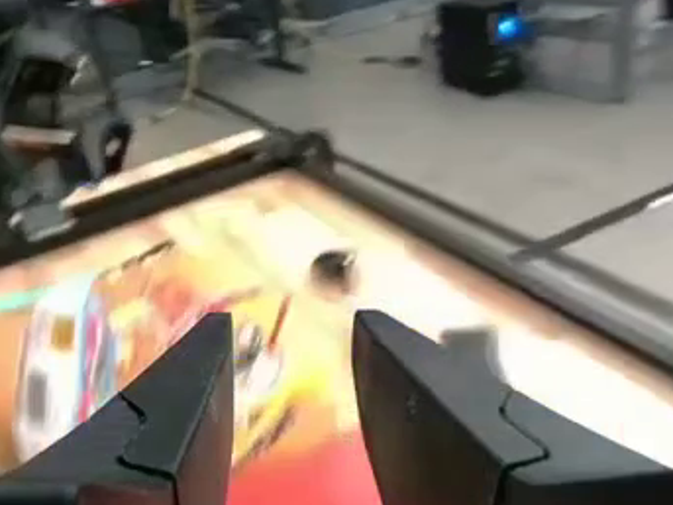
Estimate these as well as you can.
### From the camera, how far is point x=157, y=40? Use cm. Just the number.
394.6

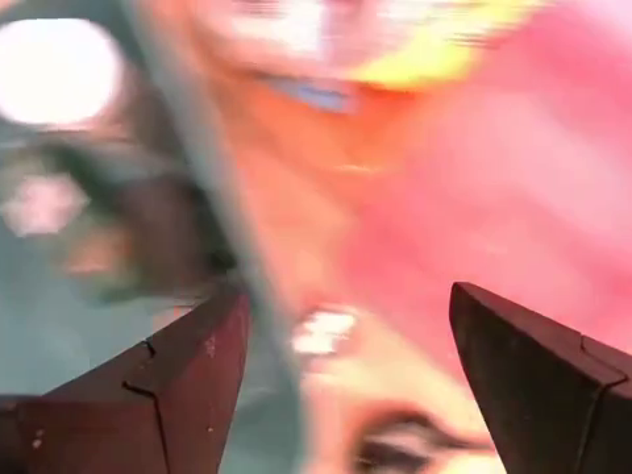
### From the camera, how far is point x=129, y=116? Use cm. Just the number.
25.4

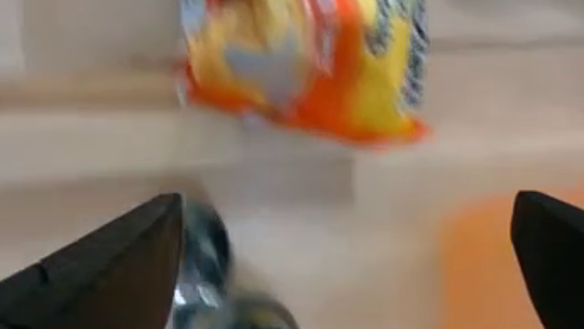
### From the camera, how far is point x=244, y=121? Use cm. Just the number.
24.4

